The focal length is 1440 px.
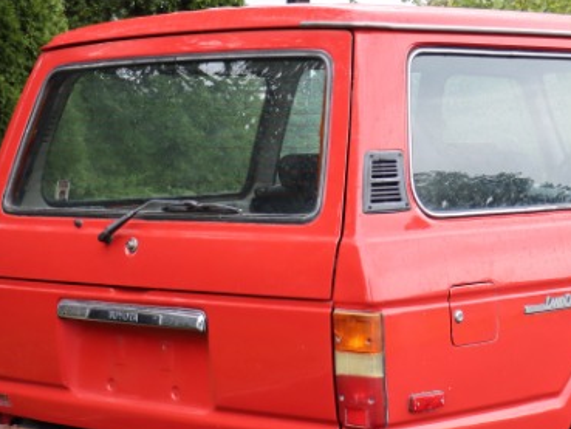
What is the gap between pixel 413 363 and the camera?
4.04 metres

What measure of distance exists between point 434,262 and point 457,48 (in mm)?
752

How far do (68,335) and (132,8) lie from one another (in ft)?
25.8

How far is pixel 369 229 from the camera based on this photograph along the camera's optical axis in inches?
162

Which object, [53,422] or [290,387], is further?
[53,422]

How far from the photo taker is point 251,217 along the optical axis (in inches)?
172

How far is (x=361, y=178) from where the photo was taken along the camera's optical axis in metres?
4.16

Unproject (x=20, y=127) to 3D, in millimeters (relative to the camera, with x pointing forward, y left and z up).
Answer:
(5203, 921, 303)

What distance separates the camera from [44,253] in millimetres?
4882

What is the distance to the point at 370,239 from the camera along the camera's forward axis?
408cm

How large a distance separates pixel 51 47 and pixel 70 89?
7.3 inches

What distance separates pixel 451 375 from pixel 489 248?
42cm

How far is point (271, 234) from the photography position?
14.0 ft

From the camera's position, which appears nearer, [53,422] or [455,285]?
[455,285]

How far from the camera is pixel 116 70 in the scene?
4.98 m

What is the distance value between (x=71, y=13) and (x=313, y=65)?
8128mm

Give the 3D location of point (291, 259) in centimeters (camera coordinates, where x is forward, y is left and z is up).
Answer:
(417, -2, -13)

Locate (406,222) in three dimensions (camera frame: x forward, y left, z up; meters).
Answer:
(4.18, -0.35, -0.02)

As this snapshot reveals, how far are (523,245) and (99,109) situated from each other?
5.11 ft

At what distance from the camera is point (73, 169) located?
16.6 ft

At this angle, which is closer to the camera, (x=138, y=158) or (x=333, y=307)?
(x=333, y=307)
